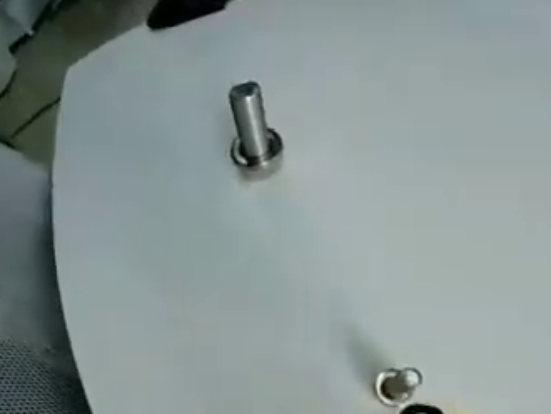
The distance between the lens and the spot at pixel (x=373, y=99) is 28.3 centimeters.
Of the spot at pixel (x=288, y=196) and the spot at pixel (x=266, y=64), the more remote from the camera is the spot at pixel (x=266, y=64).
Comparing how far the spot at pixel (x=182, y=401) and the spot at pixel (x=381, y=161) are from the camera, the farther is the spot at pixel (x=381, y=161).
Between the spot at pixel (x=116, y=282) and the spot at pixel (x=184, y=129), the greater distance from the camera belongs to the spot at pixel (x=184, y=129).
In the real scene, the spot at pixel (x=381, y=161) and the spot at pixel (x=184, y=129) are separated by 16.6 centimeters, point to point.
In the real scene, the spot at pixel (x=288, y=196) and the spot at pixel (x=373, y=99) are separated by 11.7 centimeters, point to point.
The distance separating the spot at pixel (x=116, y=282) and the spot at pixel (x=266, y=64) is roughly 23.1 centimeters.
